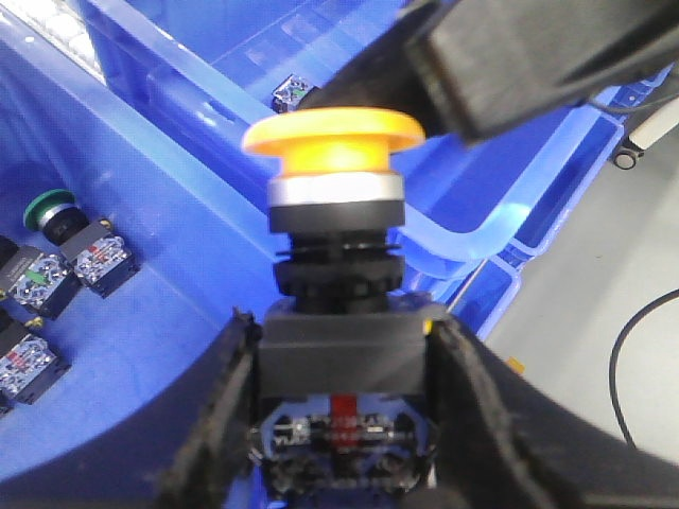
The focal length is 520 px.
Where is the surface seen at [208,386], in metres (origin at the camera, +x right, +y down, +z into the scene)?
(-0.021, 0.024, 0.082)

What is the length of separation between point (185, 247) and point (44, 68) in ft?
0.379

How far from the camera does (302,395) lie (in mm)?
101

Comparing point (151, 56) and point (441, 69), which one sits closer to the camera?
point (441, 69)

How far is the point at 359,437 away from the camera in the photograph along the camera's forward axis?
0.101 meters

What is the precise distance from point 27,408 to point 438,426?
313mm

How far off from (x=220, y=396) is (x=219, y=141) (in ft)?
0.757

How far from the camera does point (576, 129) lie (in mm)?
304

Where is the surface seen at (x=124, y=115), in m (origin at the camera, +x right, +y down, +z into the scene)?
(-0.105, -0.057, 0.257)

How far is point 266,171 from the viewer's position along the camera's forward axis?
28.2cm

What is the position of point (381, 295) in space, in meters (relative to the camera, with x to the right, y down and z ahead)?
(0.008, 0.013, 0.109)

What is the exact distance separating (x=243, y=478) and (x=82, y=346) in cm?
29.4

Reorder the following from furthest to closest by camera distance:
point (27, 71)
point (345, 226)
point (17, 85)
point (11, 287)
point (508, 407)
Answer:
1. point (11, 287)
2. point (17, 85)
3. point (27, 71)
4. point (345, 226)
5. point (508, 407)

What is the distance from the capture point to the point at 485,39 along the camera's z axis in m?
0.107

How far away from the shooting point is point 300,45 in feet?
1.756

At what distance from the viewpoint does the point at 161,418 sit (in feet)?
0.240

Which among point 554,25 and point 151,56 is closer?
point 554,25

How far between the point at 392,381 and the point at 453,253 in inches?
5.49

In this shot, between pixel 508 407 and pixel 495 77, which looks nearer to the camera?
pixel 508 407

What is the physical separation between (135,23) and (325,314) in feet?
0.801

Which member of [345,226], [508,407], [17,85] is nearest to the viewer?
[508,407]

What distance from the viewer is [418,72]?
0.403 ft

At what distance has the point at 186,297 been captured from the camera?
37.1 centimetres
